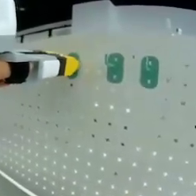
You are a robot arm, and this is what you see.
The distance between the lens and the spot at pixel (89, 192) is 274 millimeters.
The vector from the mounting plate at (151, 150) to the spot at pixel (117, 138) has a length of 56 millimeters.
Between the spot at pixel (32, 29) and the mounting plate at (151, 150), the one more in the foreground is the mounting plate at (151, 150).
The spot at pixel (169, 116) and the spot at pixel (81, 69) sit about 155 millimeters from each other.
